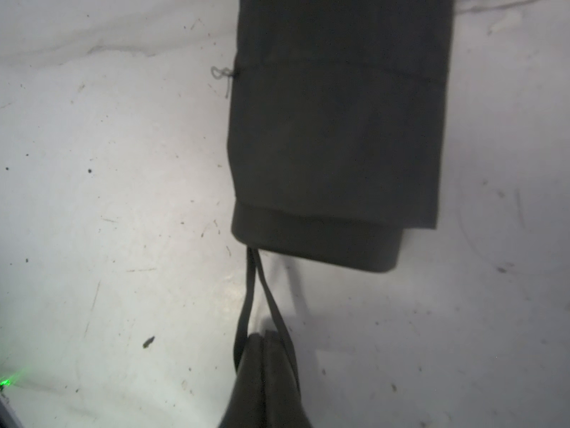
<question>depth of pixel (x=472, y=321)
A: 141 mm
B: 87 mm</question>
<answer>B</answer>
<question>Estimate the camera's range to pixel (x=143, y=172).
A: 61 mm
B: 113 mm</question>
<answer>B</answer>
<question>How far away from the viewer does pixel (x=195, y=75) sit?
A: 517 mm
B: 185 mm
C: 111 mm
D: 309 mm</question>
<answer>C</answer>
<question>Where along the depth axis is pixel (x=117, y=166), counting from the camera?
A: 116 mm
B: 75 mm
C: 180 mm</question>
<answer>A</answer>
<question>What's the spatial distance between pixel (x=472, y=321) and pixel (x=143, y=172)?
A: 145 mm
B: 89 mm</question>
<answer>A</answer>
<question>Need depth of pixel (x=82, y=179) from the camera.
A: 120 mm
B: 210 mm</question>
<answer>A</answer>
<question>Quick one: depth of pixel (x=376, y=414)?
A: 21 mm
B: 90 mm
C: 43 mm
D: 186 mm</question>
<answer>B</answer>
